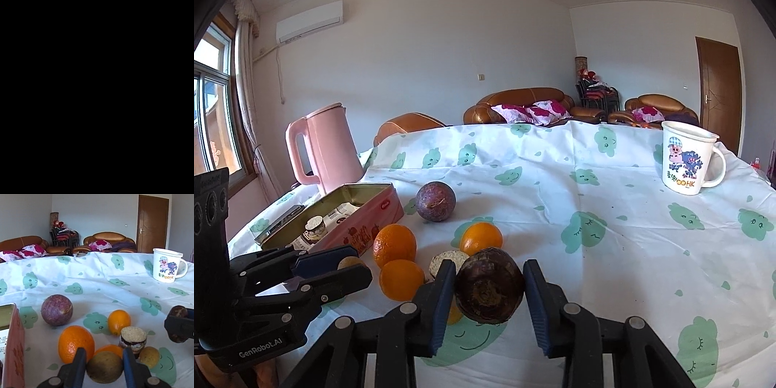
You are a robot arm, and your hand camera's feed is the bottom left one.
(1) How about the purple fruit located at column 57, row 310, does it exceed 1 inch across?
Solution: Yes.
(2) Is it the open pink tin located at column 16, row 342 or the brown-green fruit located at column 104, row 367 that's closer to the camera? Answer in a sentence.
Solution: In the comparison between the open pink tin located at column 16, row 342 and the brown-green fruit located at column 104, row 367, the closer to the camera is the brown-green fruit.
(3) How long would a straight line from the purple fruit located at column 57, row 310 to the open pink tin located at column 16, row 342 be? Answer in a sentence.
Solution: Measured in 3D, the distance from the purple fruit located at column 57, row 310 to the open pink tin located at column 16, row 342 is 3.1 inches.
